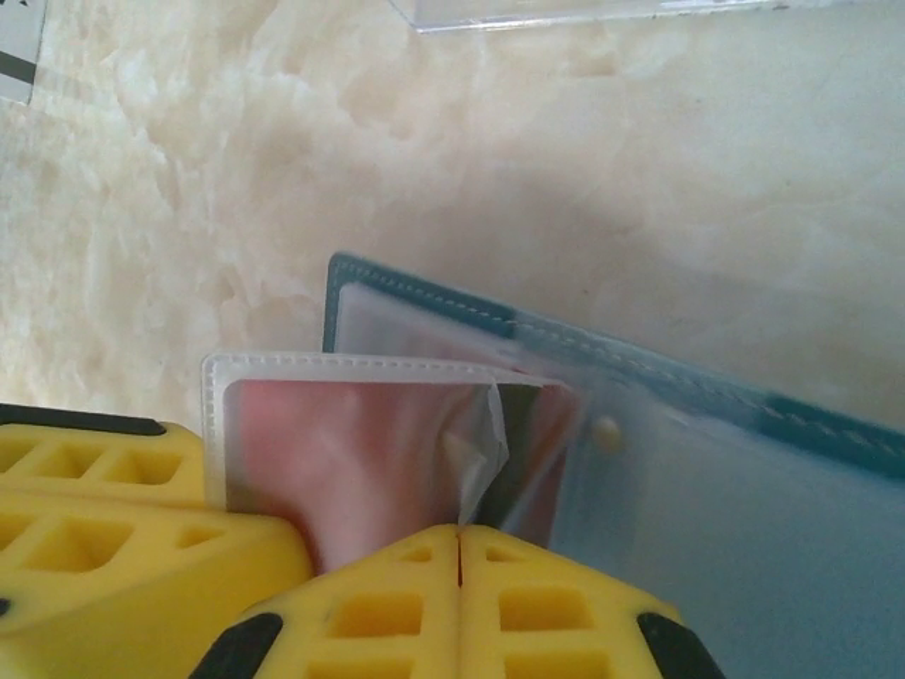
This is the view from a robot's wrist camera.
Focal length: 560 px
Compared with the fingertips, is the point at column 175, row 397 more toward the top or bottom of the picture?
Top.

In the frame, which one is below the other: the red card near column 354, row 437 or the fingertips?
The fingertips.

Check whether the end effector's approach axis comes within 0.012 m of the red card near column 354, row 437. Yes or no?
No.

